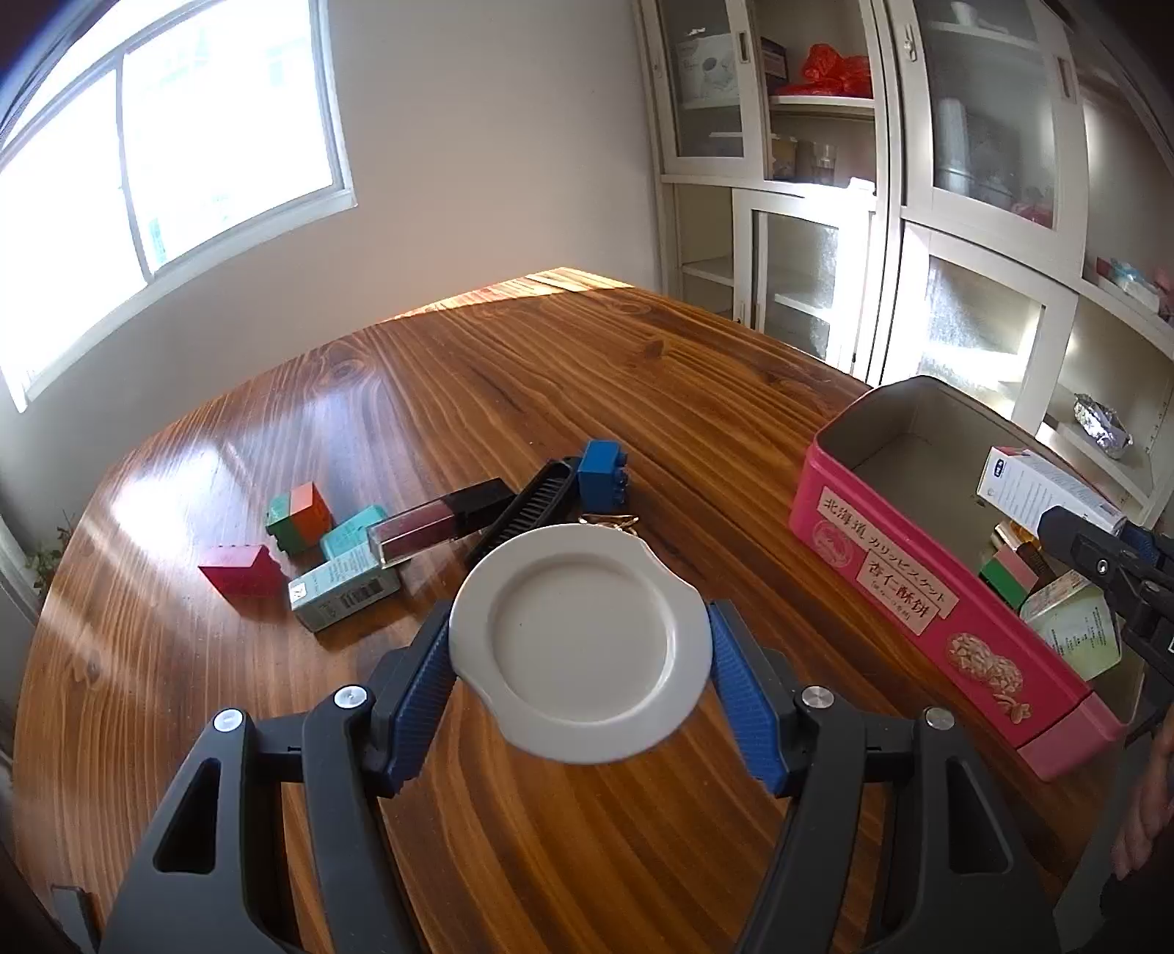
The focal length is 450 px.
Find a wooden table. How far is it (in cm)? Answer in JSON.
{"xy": [514, 368], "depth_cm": 44.6}
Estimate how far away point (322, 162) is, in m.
0.86
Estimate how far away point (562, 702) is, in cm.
9.6
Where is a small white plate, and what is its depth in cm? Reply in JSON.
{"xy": [580, 661], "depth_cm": 10.4}
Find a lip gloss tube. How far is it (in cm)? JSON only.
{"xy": [441, 525], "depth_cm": 24.0}
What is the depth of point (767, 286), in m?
1.16
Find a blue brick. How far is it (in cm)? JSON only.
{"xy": [604, 474], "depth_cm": 25.3}
